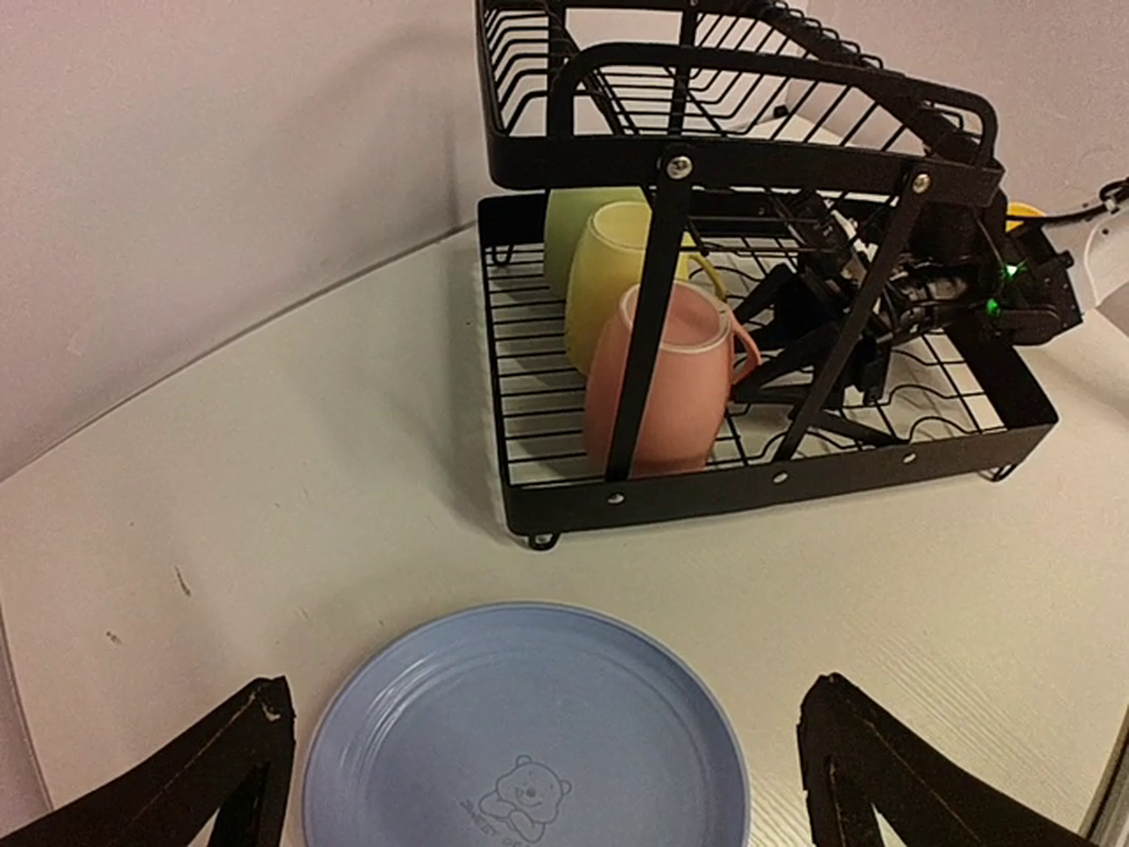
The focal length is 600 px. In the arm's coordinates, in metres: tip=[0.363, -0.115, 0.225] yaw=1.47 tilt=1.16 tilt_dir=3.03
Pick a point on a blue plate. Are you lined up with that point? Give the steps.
Blue plate: at (523, 724)
Going straight down, the gripper lands at: (539, 803)
Error right in the image ≈ -0.008 m
Error up in the image ≈ 0.039 m
Image right, in the arm's axes = (cos(yaw), sin(yaw)) = (cos(1.47), sin(1.47)) = (0.101, 0.995)
Image up, in the arm's axes = (-sin(yaw), cos(yaw)) = (-0.995, 0.101)
Move = error right * image right + error up * image up = -0.008 * (0.101, 0.995) + 0.039 * (-0.995, 0.101) = (-0.040, -0.004) m
New position = tip + move = (0.363, -0.115) + (-0.040, -0.004) = (0.323, -0.119) m
Length of the move = sqrt((-0.040)^2 + (-0.004)^2) = 0.040 m
Lined up (within 0.02 m)? 0.040 >= 0.02, so no
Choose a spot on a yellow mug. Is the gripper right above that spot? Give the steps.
Yellow mug: at (609, 256)
Going straight down, the gripper lands at: (539, 803)
Error right in the image ≈ 0.036 m
Error up in the image ≈ 0.270 m
Image right, in the arm's axes = (cos(yaw), sin(yaw)) = (cos(1.47), sin(1.47)) = (0.101, 0.995)
Image up, in the arm's axes = (-sin(yaw), cos(yaw)) = (-0.995, 0.101)
Move = error right * image right + error up * image up = 0.036 * (0.101, 0.995) + 0.270 * (-0.995, 0.101) = (-0.265, 0.063) m
New position = tip + move = (0.363, -0.115) + (-0.265, 0.063) = (0.098, -0.052) m
Length of the move = sqrt((-0.265)^2 + 0.063^2) = 0.272 m
Lined up (within 0.02 m)? 0.272 >= 0.02, so no
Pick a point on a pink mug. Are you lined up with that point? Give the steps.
Pink mug: at (692, 380)
Going straight down, the gripper lands at: (539, 803)
Error right in the image ≈ 0.071 m
Error up in the image ≈ 0.179 m
Image right, in the arm's axes = (cos(yaw), sin(yaw)) = (cos(1.47), sin(1.47)) = (0.101, 0.995)
Image up, in the arm's axes = (-sin(yaw), cos(yaw)) = (-0.995, 0.101)
Move = error right * image right + error up * image up = 0.071 * (0.101, 0.995) + 0.179 * (-0.995, 0.101) = (-0.171, 0.089) m
New position = tip + move = (0.363, -0.115) + (-0.171, 0.089) = (0.192, -0.026) m
Length of the move = sqrt((-0.171)^2 + 0.089^2) = 0.193 m
Lined up (within 0.02 m)? 0.193 >= 0.02, so no
